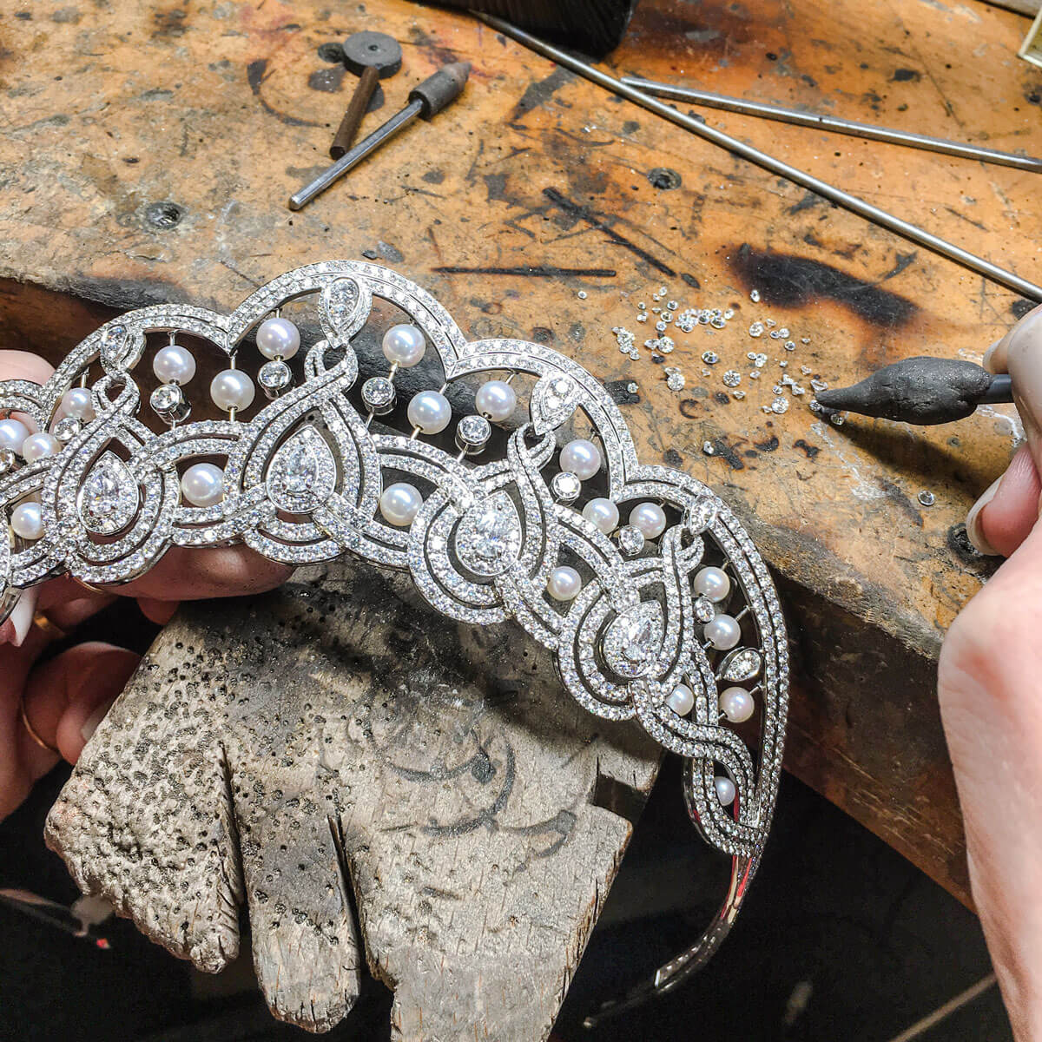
From the metal shaft of tool at column 356, row 154 to the jeweler's setting tool at column 921, row 392 it is 12.0 centimeters.
In camera coordinates, the metal shaft of tool at column 356, row 154 has a depth of 27.1 centimeters.
Of point column 532, row 601 and point column 127, row 286, the one sitting further away is point column 127, row 286.
The distance from the camera to the jeweler's setting tool at column 921, row 392 is 22.8 centimeters.
The Euclidean distance from point column 603, row 692 to point column 532, row 601 measures 1.8 centimeters.
The z-distance from the camera to point column 603, row 692 is 21.3 centimeters.
